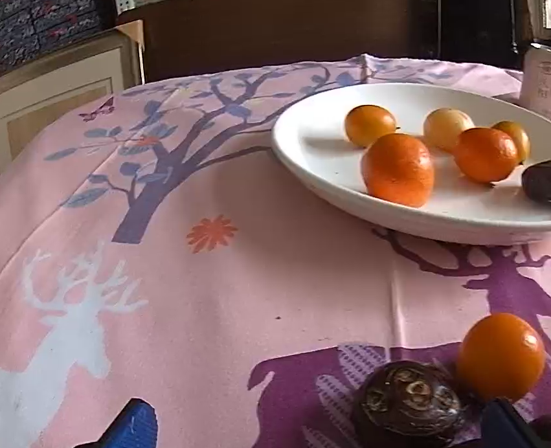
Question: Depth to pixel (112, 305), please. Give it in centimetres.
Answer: 20.4 cm

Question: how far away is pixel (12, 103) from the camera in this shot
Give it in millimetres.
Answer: 1056 mm

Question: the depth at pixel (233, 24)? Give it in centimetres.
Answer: 106.5 cm

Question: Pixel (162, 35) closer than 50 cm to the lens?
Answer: no

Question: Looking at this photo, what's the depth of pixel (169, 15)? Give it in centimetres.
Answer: 104.6 cm

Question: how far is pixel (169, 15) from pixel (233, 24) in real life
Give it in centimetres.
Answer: 19.2 cm

